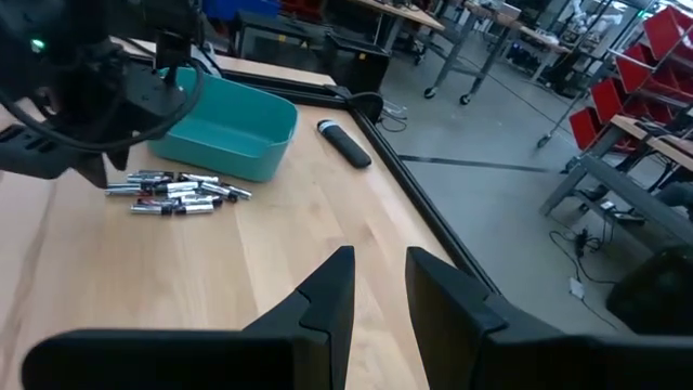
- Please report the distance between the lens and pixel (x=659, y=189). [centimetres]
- 243.6 centimetres
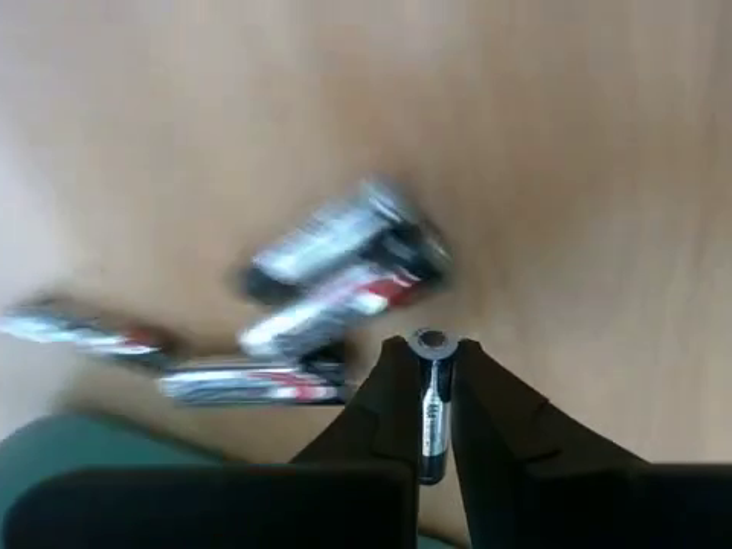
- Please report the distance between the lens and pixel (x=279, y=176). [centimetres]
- 10.4 centimetres
